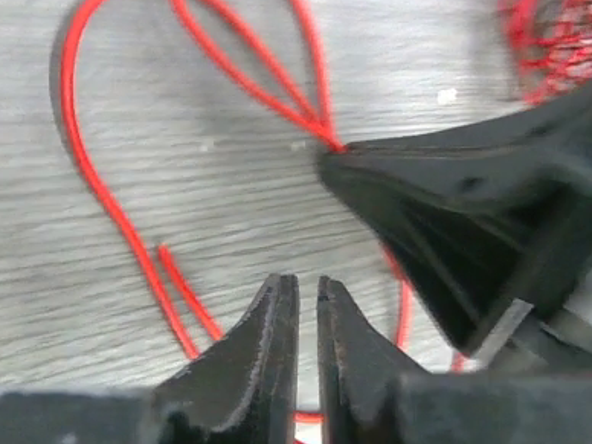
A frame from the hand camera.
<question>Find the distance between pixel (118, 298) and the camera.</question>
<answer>17.2 cm</answer>
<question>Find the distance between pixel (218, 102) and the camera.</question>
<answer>18.8 cm</answer>
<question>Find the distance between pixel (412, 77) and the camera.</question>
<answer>23.8 cm</answer>
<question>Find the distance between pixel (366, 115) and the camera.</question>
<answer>22.4 cm</answer>
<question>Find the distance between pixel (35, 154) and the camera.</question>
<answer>15.7 cm</answer>
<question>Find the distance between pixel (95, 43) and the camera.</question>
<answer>16.4 cm</answer>
